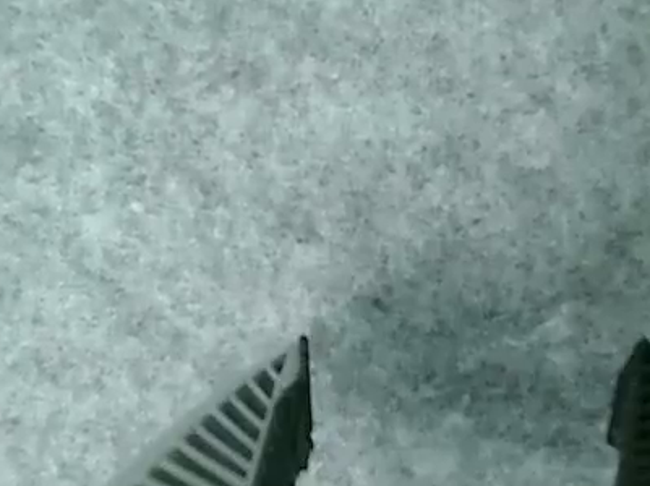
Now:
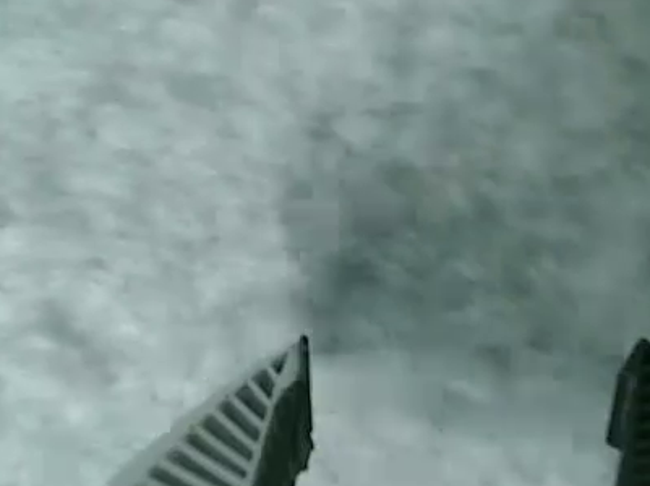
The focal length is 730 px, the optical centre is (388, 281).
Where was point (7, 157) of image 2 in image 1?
[336, 189]
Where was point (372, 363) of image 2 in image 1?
[589, 465]
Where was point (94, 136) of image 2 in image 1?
[421, 194]
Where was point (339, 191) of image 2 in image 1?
[618, 304]
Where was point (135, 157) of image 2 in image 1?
[449, 222]
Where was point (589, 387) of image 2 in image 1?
out of view
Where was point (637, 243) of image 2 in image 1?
out of view
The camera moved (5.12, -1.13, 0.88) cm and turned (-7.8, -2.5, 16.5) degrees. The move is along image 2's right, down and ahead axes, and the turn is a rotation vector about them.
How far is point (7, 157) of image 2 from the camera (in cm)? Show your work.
In image 1: (336, 189)
Lens distortion: small
Without the rotation = (336, 189) rotated by (7.8, 2.5, -16.5) degrees = (328, 102)
Parallax in x = 328 - 7 = 321 px
Pixels from centre = 328 - 388 = -60 px
Depth = (focal length · move right - pixels from centre · move ahead) / parallax = (730 · 5.12 - (-60) · 0.88) / 321 = (3737.6 - (-52.8)) / 321 = 3790.4 / 321 = 11.8 cm
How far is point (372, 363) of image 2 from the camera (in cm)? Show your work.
In image 1: (589, 465)
Lens distortion: small
Without the rotation = (589, 465) rotated by (7.8, 2.5, -16.5) degrees = (649, 297)
Parallax in x = 649 - 372 = 277 px
Pixels from centre = 649 - 388 = 261 px
Depth = (focal length · move right - pixels from centre · move ahead) / parallax = (730 · 5.12 - 261 · 0.88) / 277 = (3737.6 - 229.68) / 277 = 3507.92 / 277 = 12.7 cm
